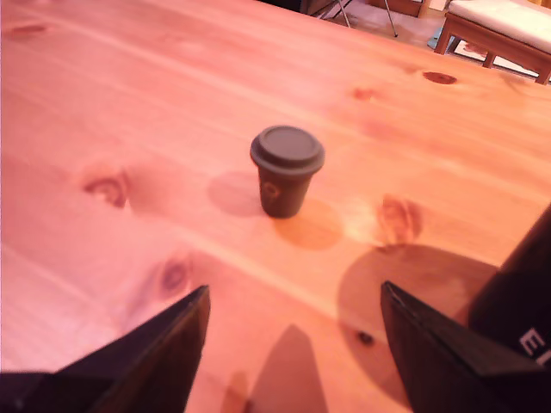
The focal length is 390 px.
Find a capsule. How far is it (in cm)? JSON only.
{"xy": [287, 170], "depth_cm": 18.0}
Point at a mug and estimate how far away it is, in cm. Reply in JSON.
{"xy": [517, 301], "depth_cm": 14.1}
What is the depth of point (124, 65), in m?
0.31
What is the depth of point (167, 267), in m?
0.18
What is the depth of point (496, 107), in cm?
31.8
